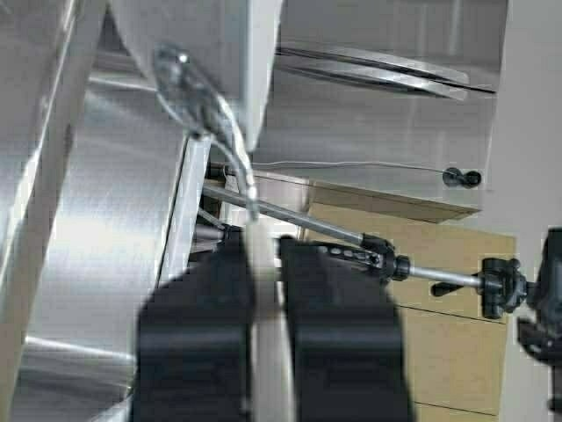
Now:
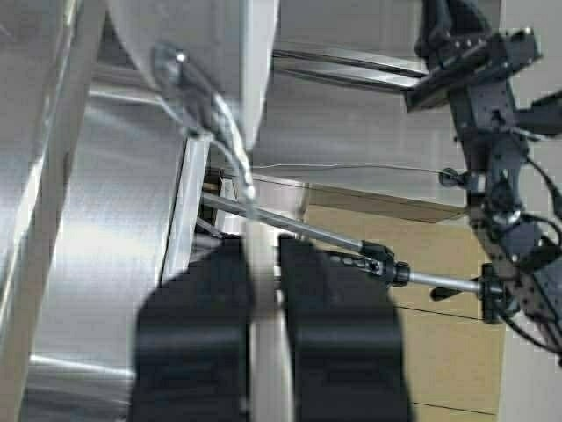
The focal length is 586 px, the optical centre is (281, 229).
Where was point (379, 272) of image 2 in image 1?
[379, 264]
